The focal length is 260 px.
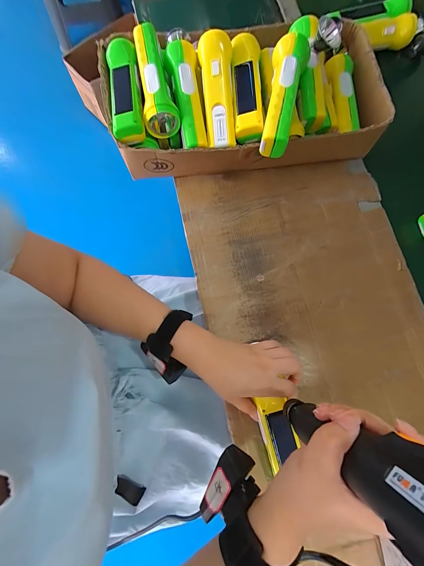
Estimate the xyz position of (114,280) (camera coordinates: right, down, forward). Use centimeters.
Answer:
(-12.7, -0.3, 33.2)

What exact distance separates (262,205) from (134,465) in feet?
1.50

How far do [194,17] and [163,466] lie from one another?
96.7 centimetres

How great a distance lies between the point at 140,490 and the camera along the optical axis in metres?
0.38

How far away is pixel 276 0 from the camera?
1.916 feet

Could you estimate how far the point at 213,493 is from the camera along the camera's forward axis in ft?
0.86

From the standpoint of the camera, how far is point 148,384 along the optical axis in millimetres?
407

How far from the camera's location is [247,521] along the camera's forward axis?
0.22m

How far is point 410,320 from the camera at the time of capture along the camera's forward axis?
392 mm

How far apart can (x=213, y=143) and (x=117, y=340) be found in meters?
0.33

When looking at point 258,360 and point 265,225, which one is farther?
point 265,225

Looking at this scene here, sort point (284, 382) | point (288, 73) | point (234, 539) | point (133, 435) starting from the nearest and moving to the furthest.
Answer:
point (234, 539) → point (284, 382) → point (288, 73) → point (133, 435)

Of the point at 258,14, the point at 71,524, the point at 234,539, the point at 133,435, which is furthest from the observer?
the point at 258,14

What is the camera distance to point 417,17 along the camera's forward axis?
19.55 inches

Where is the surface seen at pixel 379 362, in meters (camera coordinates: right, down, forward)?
(0.252, 0.119, 0.384)

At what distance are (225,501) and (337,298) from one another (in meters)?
0.30

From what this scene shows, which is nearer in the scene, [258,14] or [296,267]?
[296,267]

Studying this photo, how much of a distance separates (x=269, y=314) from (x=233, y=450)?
0.612 ft

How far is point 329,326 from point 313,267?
95 mm

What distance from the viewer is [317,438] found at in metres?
0.18

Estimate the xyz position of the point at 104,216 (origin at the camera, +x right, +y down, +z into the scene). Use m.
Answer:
(-0.846, -0.519, 2.012)

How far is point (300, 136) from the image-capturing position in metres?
0.38

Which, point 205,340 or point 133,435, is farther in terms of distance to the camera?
point 133,435
